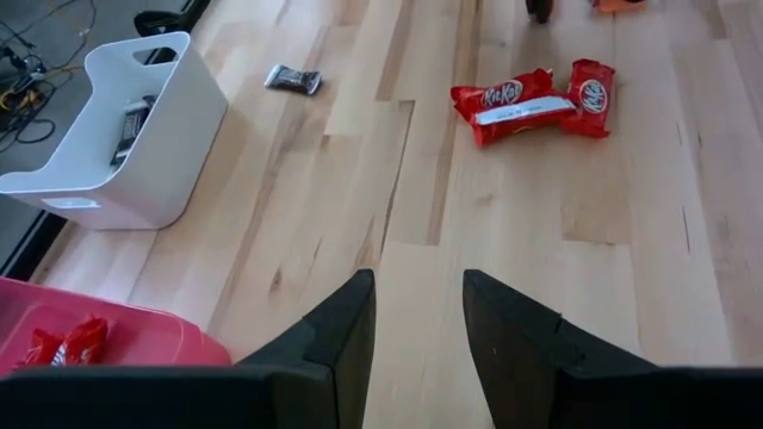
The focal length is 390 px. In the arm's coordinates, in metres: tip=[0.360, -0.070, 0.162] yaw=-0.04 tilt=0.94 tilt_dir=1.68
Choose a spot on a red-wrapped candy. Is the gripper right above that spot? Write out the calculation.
Red-wrapped candy: pixel (591, 82)
Going straight down, the gripper lands at: (453, 386)
Offset right in the image ≈ 0.137 m
Offset up in the image ≈ 0.227 m
Image right, in the arm's axes = (cos(yaw), sin(yaw)) = (cos(-0.04), sin(-0.04)) = (0.999, -0.040)
Image up, in the arm's axes = (-sin(yaw), cos(yaw)) = (0.040, 0.999)
Move = offset right * image right + offset up * image up = 0.137 * (0.999, -0.040) + 0.227 * (0.040, 0.999) = (0.146, 0.221) m
Target = tip + move = (0.360, -0.070) + (0.146, 0.221) = (0.506, 0.151) m
Length of the move = sqrt(0.146^2 + 0.221^2) = 0.265 m
Lined up (within 0.02 m)? 0.265 >= 0.02, so no
